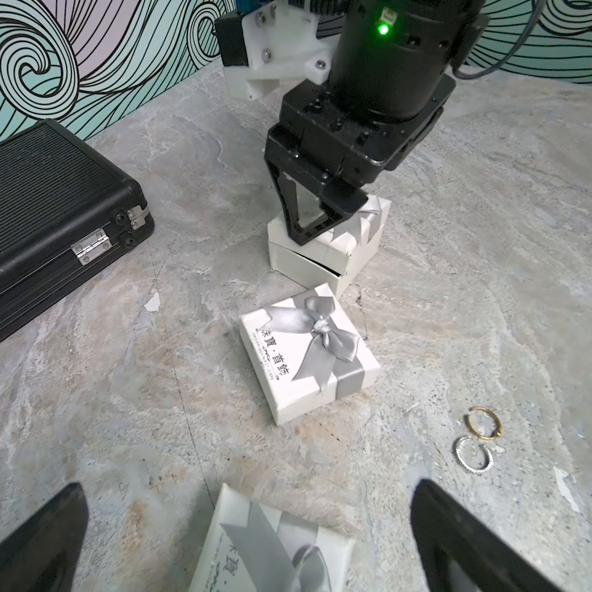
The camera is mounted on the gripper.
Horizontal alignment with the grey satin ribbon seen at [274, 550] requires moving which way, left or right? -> right
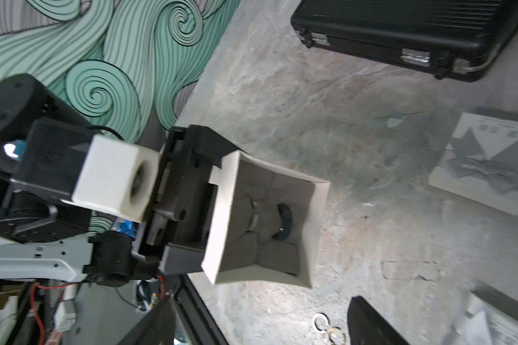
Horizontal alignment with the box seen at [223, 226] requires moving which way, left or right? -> left
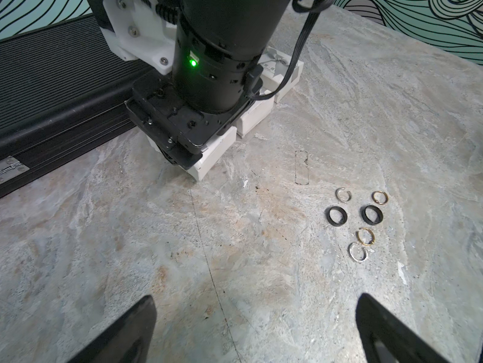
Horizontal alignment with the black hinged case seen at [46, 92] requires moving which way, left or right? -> left
